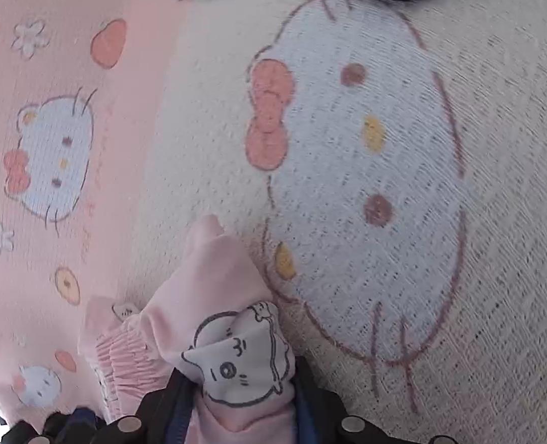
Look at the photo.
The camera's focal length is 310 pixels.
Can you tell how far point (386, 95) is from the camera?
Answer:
9.7 cm
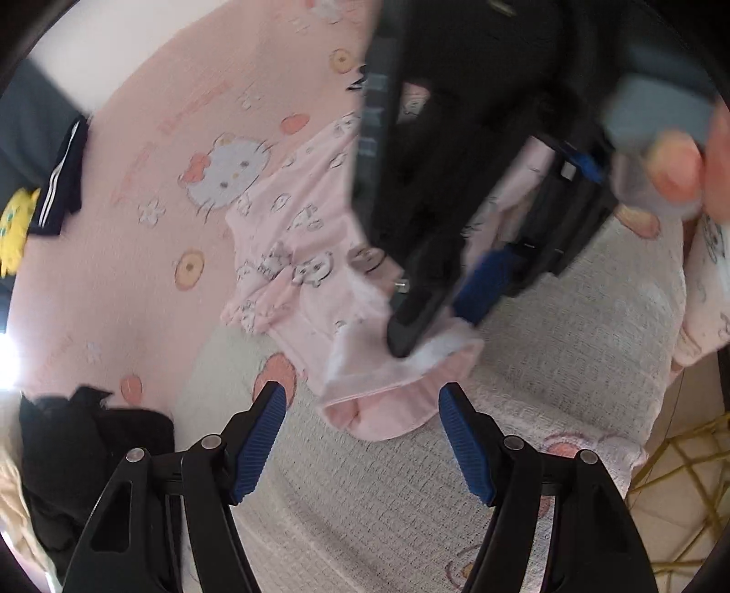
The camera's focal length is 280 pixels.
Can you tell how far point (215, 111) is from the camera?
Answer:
36.6 cm
